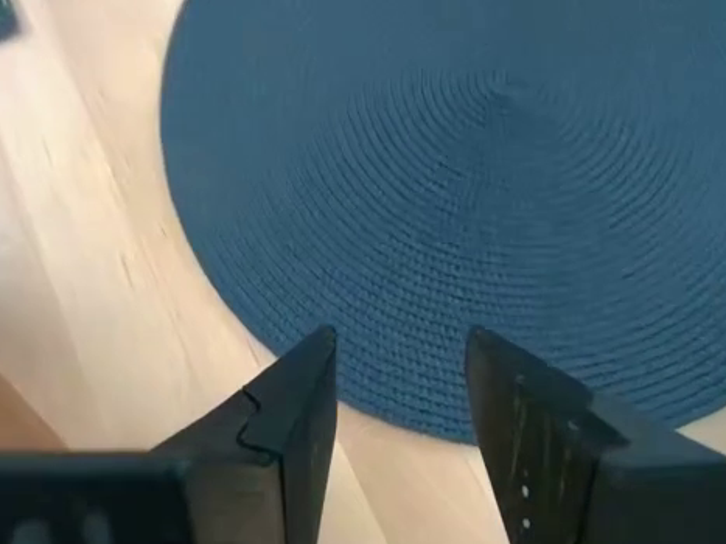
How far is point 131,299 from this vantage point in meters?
0.244

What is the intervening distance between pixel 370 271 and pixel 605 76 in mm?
171

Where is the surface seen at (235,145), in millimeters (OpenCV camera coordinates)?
(-67, -67, 267)

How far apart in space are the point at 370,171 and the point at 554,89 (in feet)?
0.366

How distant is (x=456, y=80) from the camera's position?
277mm

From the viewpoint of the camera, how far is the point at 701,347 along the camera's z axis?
233mm

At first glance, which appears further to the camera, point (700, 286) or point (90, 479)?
point (700, 286)

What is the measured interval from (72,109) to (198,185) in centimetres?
8.8

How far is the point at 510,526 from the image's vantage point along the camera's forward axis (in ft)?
0.277

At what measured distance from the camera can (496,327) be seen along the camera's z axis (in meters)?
0.238

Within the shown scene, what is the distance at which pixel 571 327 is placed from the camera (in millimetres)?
237

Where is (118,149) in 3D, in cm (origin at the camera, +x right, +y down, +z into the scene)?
(-13.0, -6.5, 26.7)

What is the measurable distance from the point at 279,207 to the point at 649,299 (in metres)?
0.185

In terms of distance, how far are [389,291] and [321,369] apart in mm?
163

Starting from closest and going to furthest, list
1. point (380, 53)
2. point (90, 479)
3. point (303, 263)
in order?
1. point (90, 479)
2. point (303, 263)
3. point (380, 53)

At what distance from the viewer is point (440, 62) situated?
0.281m

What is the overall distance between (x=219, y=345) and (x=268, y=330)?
0.077 ft

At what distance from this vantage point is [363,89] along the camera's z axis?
0.906 feet

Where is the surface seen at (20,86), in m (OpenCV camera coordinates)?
(-0.191, -0.104, 0.280)

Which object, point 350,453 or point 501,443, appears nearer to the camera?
point 501,443

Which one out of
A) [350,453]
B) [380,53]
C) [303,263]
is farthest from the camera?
[380,53]

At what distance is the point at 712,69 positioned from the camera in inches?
10.91

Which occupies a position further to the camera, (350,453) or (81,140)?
(81,140)
